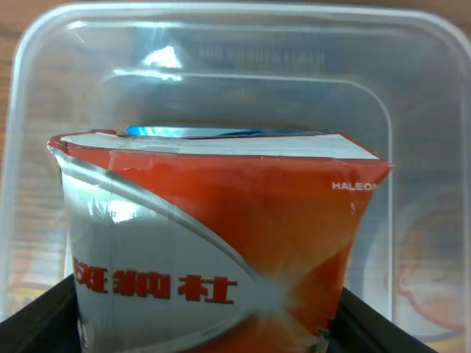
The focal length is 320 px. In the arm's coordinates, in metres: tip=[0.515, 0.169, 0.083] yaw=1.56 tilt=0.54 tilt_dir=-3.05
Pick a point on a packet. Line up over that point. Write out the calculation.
Packet: pixel (215, 220)
Spot straight below the gripper: (199, 291)
Gap right in the picture ~ 0.006 m
Gap up in the picture ~ 0.023 m
Picture right, in the arm's axes = (cos(yaw), sin(yaw)) = (cos(1.56), sin(1.56)) = (0.011, 1.000)
Picture up, in the arm's axes = (-sin(yaw), cos(yaw)) = (-1.000, 0.011)
Move = gap right * picture right + gap up * picture up = 0.006 * (0.011, 1.000) + 0.023 * (-1.000, 0.011) = (-0.023, 0.006) m
Target = tip + move = (0.515, 0.169) + (-0.023, 0.006) = (0.492, 0.175) m
Length of the move = sqrt((-0.023)**2 + 0.006**2) = 0.024 m
Lined up to begin with (within 0.02 m)? 0.024 >= 0.02, so no
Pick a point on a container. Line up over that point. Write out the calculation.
Container: pixel (363, 73)
Spot straight below the gripper: (199, 291)
Gap right in the picture ~ 0.091 m
Gap up in the picture ~ 0.105 m
Picture right, in the arm's axes = (cos(yaw), sin(yaw)) = (cos(1.56), sin(1.56)) = (0.011, 1.000)
Picture up, in the arm's axes = (-sin(yaw), cos(yaw)) = (-1.000, 0.011)
Move = gap right * picture right + gap up * picture up = 0.091 * (0.011, 1.000) + 0.105 * (-1.000, 0.011) = (-0.104, 0.092) m
Target = tip + move = (0.515, 0.169) + (-0.104, 0.092) = (0.411, 0.261) m
Length of the move = sqrt((-0.104)**2 + 0.092**2) = 0.139 m
Lined up to begin with (within 0.02 m)? 0.139 >= 0.02, so no
